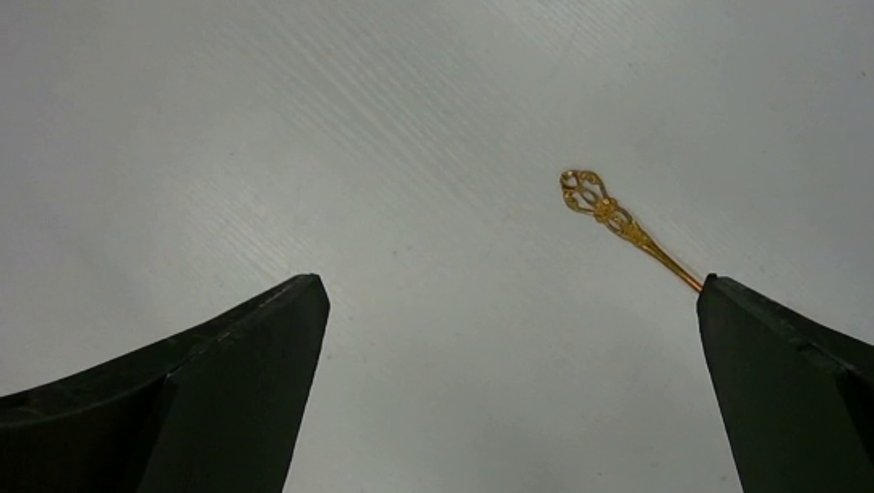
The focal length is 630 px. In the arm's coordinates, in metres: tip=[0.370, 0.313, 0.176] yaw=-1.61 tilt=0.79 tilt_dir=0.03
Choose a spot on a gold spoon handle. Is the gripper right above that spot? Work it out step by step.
Gold spoon handle: pixel (582, 187)
Spot straight below the gripper: (536, 218)
Error right in the picture ≈ 0.023 m
Error up in the picture ≈ 0.016 m
Picture right, in the arm's axes = (cos(yaw), sin(yaw)) = (cos(-1.61), sin(-1.61)) = (-0.039, -0.999)
Picture up, in the arm's axes = (-sin(yaw), cos(yaw)) = (0.999, -0.039)
Move = error right × picture right + error up × picture up = 0.023 × (-0.039, -0.999) + 0.016 × (0.999, -0.039) = (0.015, -0.024) m
New position = tip + move = (0.370, 0.313) + (0.015, -0.024) = (0.385, 0.289) m
Distance to move = √(0.015² + (-0.024)²) = 0.028 m
Lined up (within 0.02 m)? 0.028 ≥ 0.02, so no
